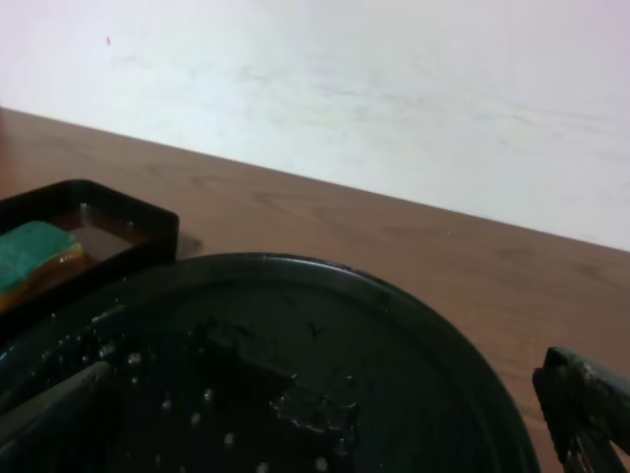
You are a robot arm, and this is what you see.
Project the fingertip-to-tray at <125, 230> vector onto the approach axis: how long is it in metres?

0.363

What lateral correction lines the TCP up with the tray at <125, 230> in metres? Positive means left.

0.219

